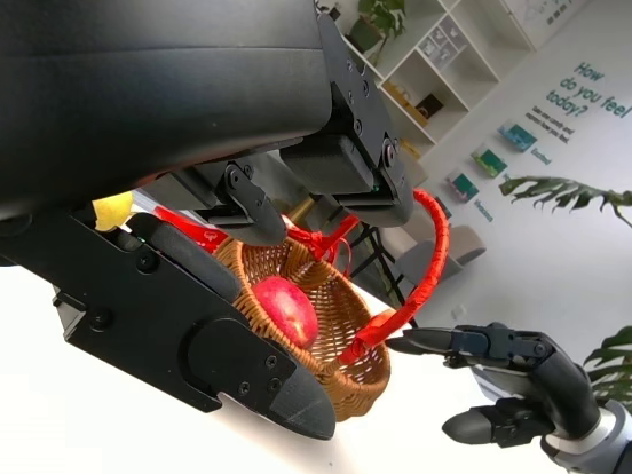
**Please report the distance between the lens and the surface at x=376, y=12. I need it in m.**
It's roughly 3.597 m from the lens.

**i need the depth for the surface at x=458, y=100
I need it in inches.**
I'd say 155.5 in.

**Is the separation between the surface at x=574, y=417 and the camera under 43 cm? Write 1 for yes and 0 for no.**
1

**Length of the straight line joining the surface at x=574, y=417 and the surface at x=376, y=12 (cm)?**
They're about 380.4 cm apart.

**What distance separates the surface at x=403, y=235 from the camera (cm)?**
309.3 cm, roughly.

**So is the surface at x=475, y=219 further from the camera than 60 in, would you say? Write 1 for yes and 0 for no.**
1

